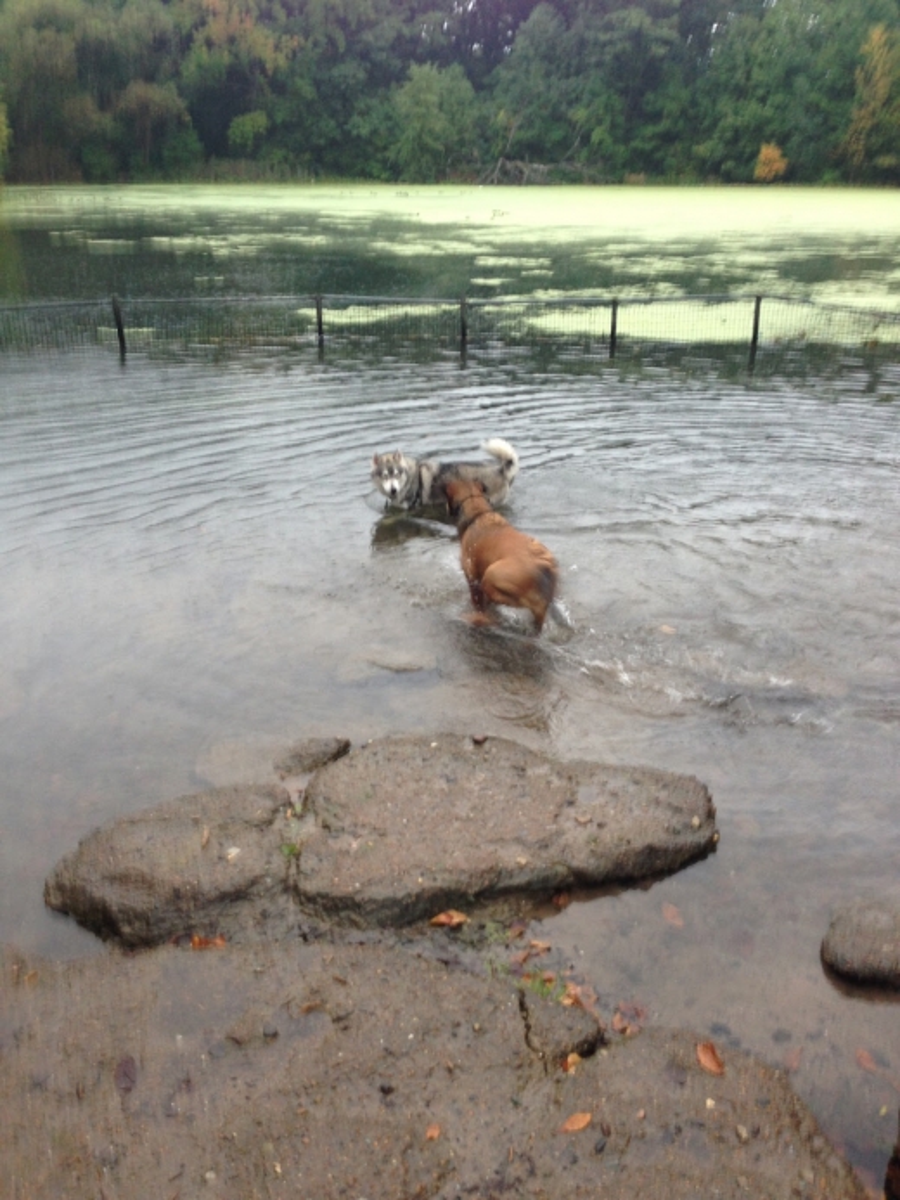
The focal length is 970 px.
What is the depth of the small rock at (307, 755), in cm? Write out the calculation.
Edge pixels: (278, 775), (348, 739)
True span ~ 39.3 cm
Span in the image = sqrt((348 - 278)**2 + (775 - 739)**2) = 79 px
Distance from the camera = focal length * true span / span in the image = 970 * 39.3 / 79 = 482.5 cm
